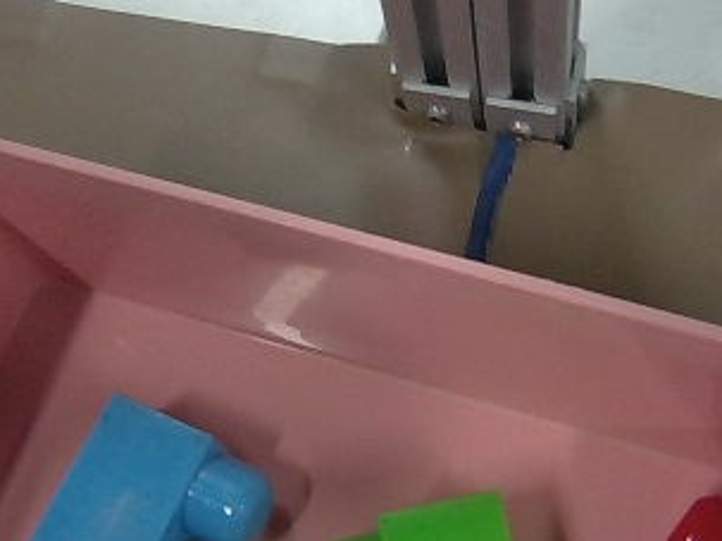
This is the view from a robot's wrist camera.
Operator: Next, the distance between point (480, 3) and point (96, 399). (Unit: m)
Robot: 0.190 m
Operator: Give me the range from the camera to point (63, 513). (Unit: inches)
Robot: 13.6 in
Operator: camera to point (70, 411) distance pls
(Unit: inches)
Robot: 15.5 in
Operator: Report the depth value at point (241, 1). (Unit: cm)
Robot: 53.3 cm
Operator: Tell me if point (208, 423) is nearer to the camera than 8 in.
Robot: No
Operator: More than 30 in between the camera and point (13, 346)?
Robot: No
